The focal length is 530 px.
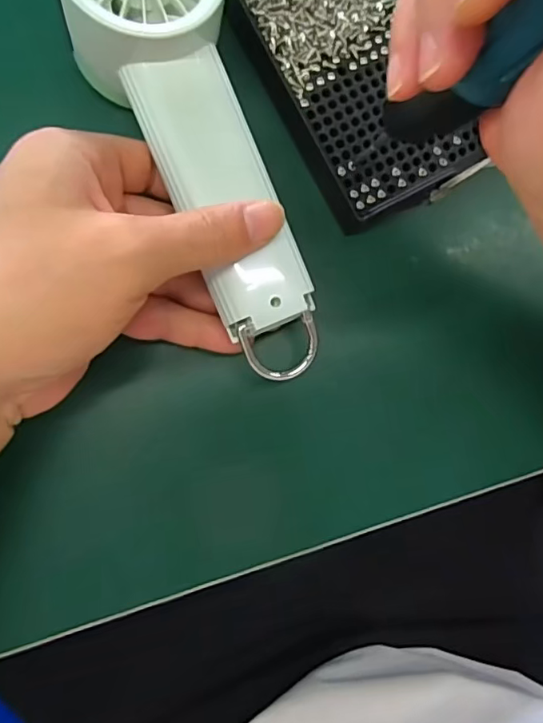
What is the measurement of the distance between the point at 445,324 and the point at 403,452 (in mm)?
72

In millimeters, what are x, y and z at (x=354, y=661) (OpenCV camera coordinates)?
(55, 196, 353)

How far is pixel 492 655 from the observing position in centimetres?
33.0

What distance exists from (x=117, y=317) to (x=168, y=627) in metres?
0.318

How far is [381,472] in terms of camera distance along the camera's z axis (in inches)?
10.91

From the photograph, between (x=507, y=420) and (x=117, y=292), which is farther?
(x=507, y=420)

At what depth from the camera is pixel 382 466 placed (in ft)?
0.911

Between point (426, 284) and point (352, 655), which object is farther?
point (352, 655)

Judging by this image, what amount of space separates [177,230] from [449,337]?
6.50 inches

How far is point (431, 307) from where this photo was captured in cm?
28.0

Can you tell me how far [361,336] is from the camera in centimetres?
28.5

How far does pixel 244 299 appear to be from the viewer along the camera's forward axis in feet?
0.686

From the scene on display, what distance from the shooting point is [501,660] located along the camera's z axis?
325 mm

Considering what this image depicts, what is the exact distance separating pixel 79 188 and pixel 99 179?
0.75 inches

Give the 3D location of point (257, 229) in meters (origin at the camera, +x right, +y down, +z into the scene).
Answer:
(-0.005, -0.050, 0.200)

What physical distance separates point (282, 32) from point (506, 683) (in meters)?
0.364

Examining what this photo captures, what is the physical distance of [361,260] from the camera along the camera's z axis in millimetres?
281

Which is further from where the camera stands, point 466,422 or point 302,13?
point 466,422

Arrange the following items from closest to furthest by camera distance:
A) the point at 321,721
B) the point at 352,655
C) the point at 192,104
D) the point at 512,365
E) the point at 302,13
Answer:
1. the point at 192,104
2. the point at 302,13
3. the point at 512,365
4. the point at 321,721
5. the point at 352,655

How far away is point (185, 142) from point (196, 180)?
0.015 meters

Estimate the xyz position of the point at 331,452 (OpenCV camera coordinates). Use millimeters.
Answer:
(32, 47, 278)

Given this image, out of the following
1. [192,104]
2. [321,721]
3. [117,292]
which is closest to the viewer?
[117,292]

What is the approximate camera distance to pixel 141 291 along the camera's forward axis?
0.168m
